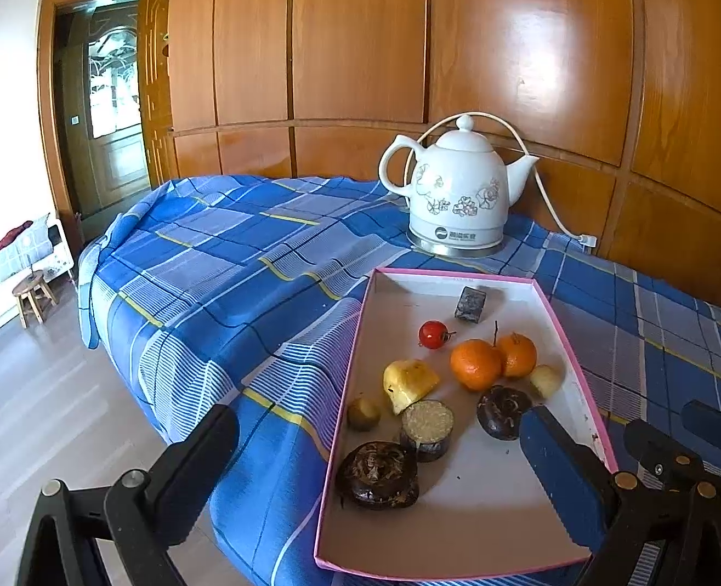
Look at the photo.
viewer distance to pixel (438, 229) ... 46.0 centimeters
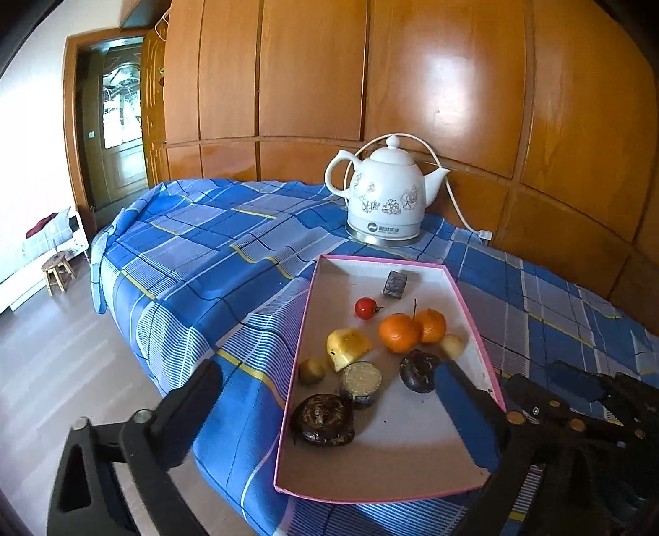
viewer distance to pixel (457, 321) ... 29.1 centimeters
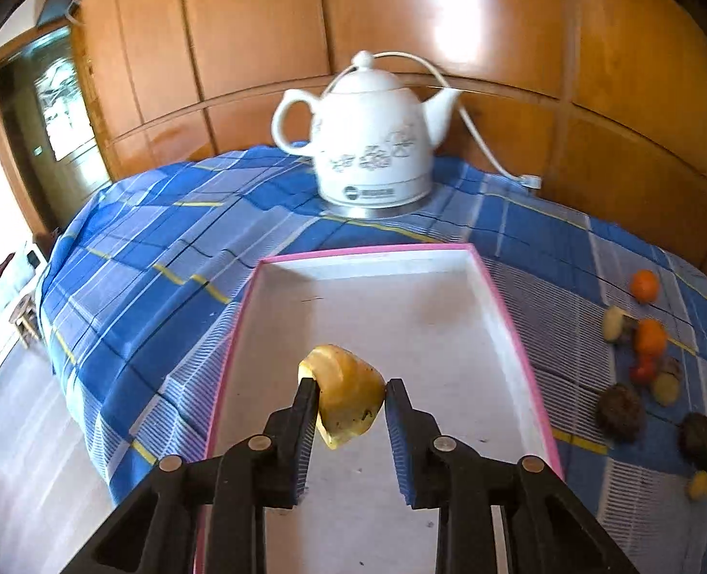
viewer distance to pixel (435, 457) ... 6.7 centimeters
